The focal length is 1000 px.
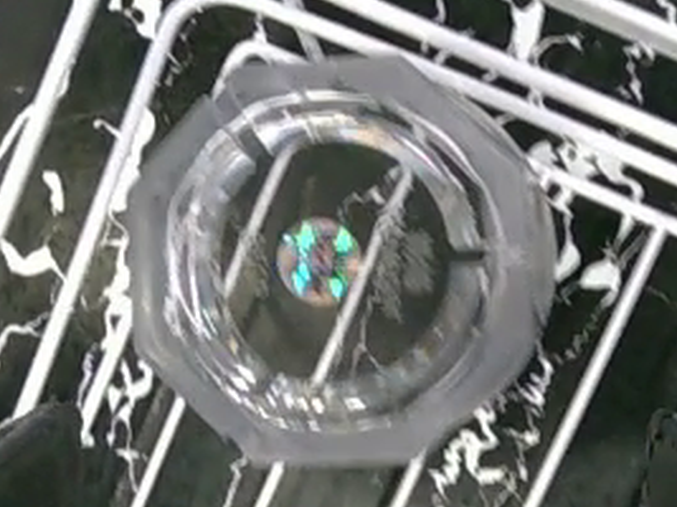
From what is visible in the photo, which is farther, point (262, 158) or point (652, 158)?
point (652, 158)

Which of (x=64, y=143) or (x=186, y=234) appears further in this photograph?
(x=64, y=143)

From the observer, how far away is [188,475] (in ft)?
0.884

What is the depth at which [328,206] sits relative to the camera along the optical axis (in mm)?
155

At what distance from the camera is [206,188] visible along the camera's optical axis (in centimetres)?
15.8

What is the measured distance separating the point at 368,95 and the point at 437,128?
0.038 ft

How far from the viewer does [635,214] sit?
0.762 ft

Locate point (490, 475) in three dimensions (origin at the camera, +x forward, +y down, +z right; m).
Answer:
(0.258, 0.058, 0.040)

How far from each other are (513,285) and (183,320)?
0.170ft

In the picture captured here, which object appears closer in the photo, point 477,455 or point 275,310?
point 275,310

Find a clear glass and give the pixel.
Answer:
[341, 259]

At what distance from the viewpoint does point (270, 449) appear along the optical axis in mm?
156

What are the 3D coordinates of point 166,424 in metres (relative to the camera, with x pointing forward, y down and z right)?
(0.269, 0.047, -0.047)

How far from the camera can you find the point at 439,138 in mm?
150

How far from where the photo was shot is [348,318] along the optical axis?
0.507ft

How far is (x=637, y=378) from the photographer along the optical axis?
0.251 m

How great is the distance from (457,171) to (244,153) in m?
0.033

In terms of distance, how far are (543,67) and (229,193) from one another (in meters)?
0.122
